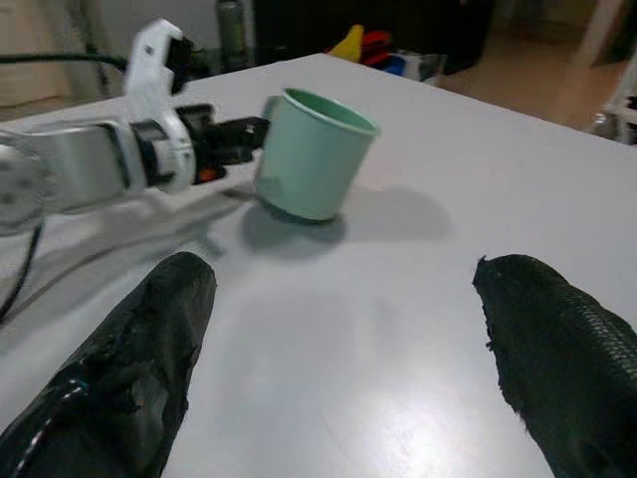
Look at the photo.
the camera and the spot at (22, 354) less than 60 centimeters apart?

yes

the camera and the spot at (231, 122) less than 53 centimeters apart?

yes

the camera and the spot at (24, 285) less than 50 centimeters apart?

yes

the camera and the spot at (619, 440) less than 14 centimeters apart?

yes

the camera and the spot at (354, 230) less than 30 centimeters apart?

no

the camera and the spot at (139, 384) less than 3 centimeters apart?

no

